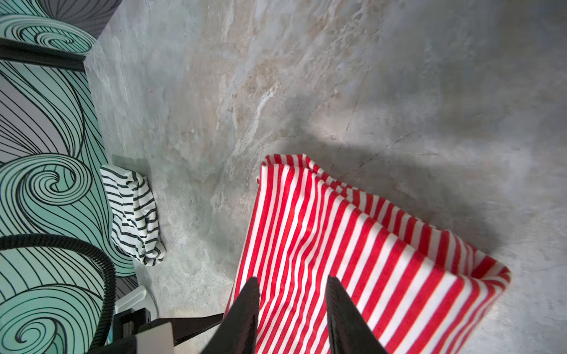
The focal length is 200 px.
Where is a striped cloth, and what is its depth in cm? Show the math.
Position in the image: (127, 188)
Opposite edges: (121, 168), (142, 263)
Span in the image = sqrt((142 - 121)^2 + (263 - 168)^2) = 97 px
Actual span ≈ 17.4 cm
Distance from the camera = focal length * actual span / span in the image = 200 * 17.4 / 97 = 35.9 cm
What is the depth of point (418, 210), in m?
0.139
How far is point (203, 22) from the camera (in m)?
0.224
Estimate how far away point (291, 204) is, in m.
0.172
